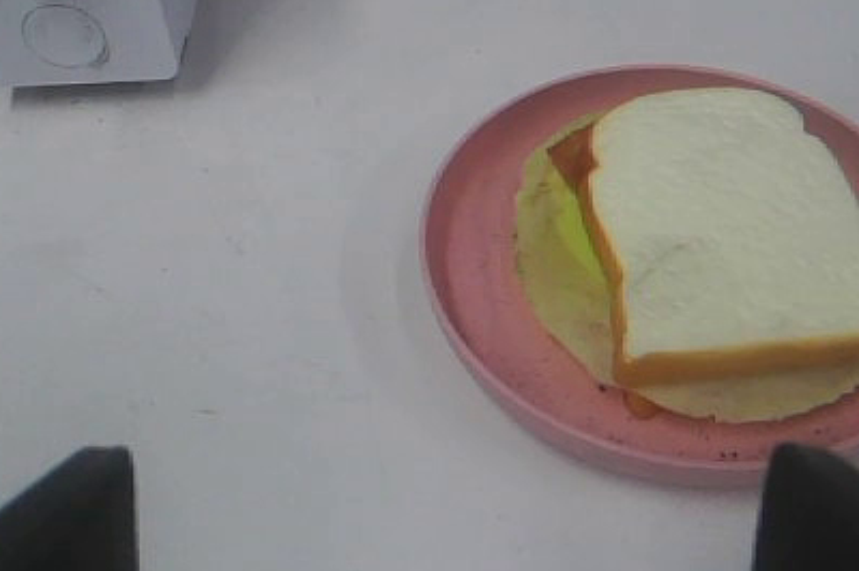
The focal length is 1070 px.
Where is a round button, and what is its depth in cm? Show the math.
Location: (65, 37)
Endpoints: (24, 36), (104, 36)
Apparent size = 104 - 24 = 80 px
Physical size ≈ 3.5 cm
Depth = focal length · physical size / apparent size = 1070 · 3.5 / 80 = 46.8 cm
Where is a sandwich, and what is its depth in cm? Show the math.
Location: (703, 258)
Endpoints: (612, 109), (787, 415)
Apparent size = √((787 - 612)² + (415 - 109)²) = 353 px
Physical size ≈ 14.3 cm
Depth = focal length · physical size / apparent size = 1070 · 14.3 / 353 = 43.3 cm
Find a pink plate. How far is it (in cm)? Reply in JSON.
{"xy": [527, 372], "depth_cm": 42.3}
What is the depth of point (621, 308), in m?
0.388
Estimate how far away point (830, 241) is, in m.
0.406
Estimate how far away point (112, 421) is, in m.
0.417
